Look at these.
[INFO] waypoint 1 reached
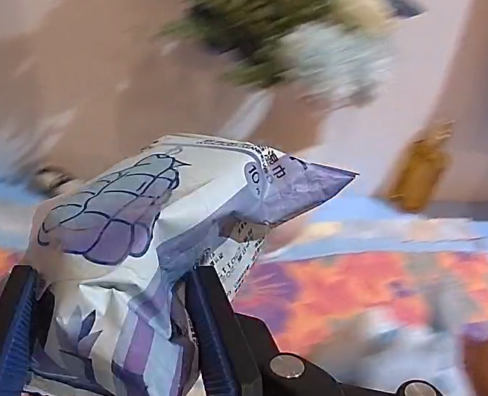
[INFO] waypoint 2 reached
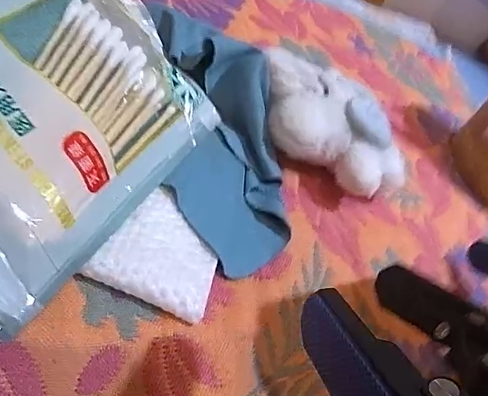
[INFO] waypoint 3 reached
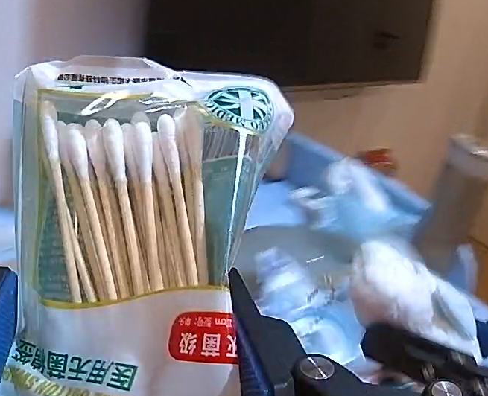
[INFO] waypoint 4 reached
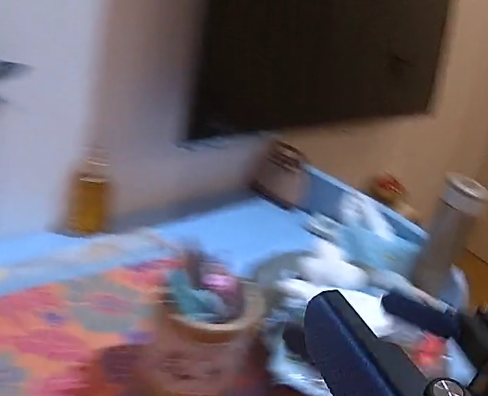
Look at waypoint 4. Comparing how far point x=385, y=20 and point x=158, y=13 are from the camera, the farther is point x=385, y=20.
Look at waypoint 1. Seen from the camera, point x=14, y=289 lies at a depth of eighty-nine millimetres.
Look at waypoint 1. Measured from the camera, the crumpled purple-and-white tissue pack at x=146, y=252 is one hundred three millimetres away.
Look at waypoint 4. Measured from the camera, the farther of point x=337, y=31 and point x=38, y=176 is point x=337, y=31.
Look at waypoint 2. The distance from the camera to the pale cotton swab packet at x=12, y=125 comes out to one hundred eighteen millimetres.
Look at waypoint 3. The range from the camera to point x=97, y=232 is one hundred seven millimetres.
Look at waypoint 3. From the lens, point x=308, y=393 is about eighty-two millimetres away.
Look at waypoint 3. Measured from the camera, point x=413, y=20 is one thousand twenty-one millimetres away.
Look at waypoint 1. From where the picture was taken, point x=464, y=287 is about four hundred ninety millimetres away.
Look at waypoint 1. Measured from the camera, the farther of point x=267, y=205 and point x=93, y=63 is point x=93, y=63.
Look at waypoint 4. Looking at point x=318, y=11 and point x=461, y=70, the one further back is point x=461, y=70.
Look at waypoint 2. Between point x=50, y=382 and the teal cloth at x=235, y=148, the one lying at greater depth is the teal cloth at x=235, y=148.
